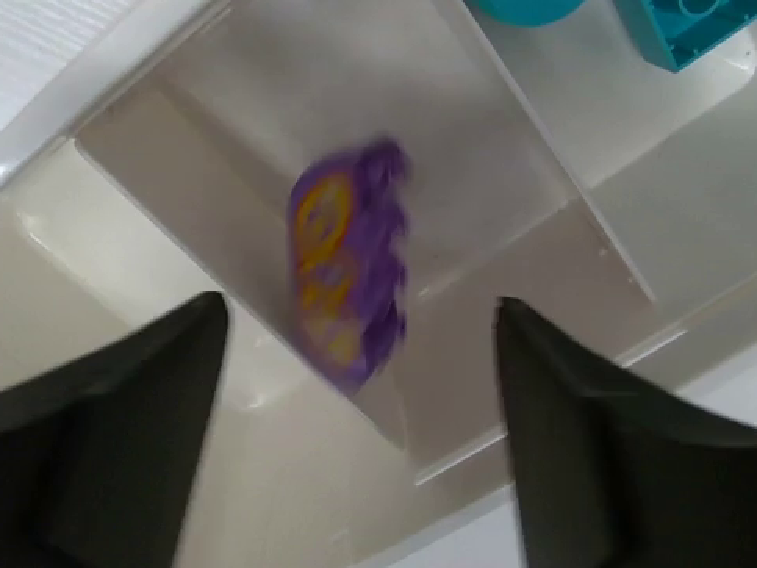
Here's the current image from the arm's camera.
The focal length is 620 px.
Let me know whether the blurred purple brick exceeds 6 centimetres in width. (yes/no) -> No
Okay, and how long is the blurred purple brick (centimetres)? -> 7.0
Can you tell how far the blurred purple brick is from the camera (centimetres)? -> 17.0
